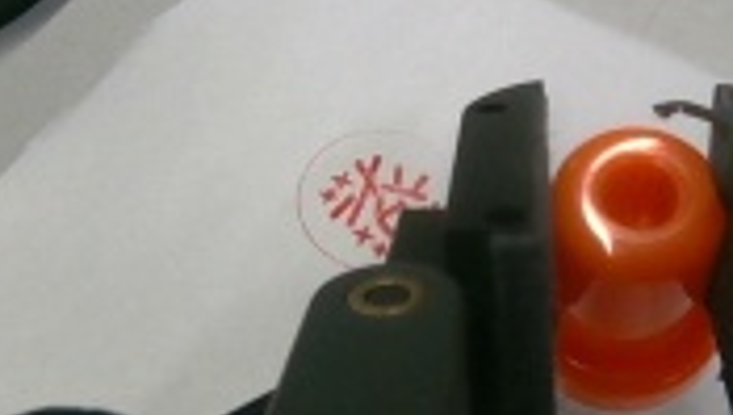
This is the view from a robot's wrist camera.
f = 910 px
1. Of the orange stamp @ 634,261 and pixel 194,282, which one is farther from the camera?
Pixel 194,282
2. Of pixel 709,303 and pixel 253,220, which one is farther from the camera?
Pixel 253,220
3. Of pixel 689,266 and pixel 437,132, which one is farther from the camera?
Pixel 437,132
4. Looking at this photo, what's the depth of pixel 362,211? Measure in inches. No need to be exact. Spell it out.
Five inches
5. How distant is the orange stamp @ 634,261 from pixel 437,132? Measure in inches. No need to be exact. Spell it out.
Two inches
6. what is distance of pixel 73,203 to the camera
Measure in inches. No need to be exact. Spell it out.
Five inches
